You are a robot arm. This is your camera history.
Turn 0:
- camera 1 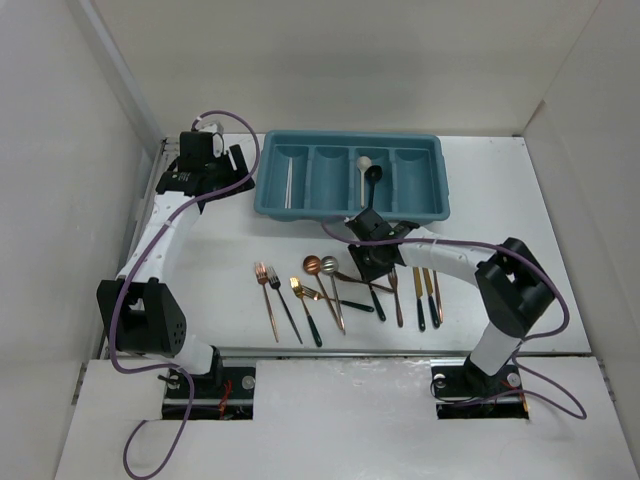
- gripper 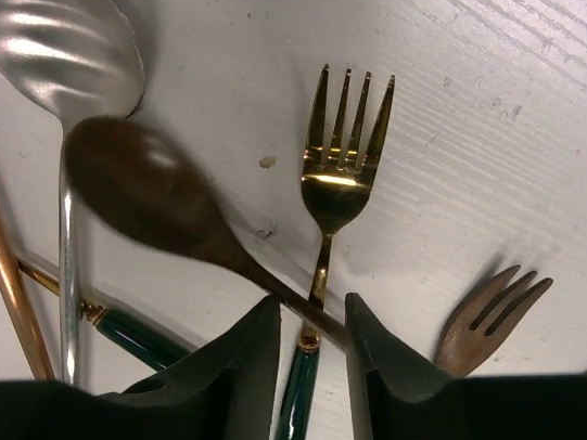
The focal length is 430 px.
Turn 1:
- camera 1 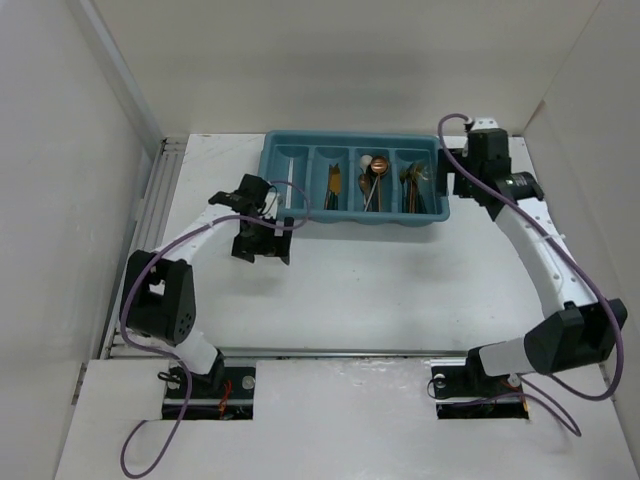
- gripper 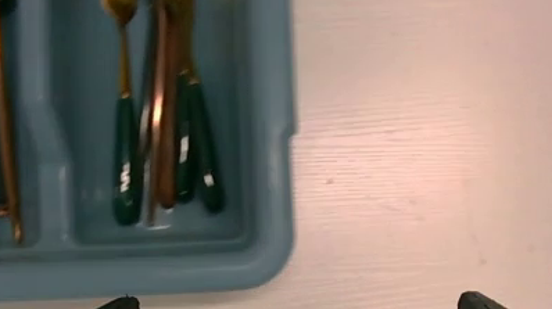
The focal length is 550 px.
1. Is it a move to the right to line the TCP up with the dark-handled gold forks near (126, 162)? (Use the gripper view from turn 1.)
no
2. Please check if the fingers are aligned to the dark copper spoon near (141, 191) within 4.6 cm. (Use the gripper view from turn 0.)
no
